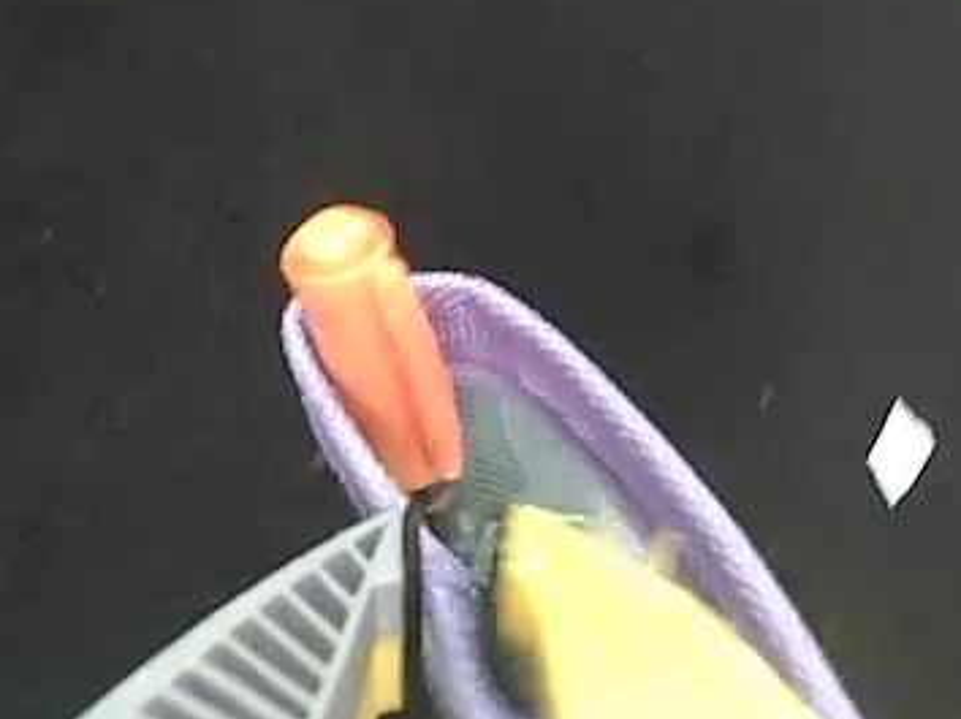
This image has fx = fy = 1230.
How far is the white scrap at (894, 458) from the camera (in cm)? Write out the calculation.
True size ≈ 2.8 cm
Edges: (878, 487), (919, 416)
Size in the image = √((919 − 878)² + (487 − 416)²) = 82 px
Distance = focal length × true size / size in the image = 1230 × 2.8 / 82 = 42.0 cm
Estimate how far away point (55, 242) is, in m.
0.278
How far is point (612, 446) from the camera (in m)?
0.181
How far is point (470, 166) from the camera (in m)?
0.331
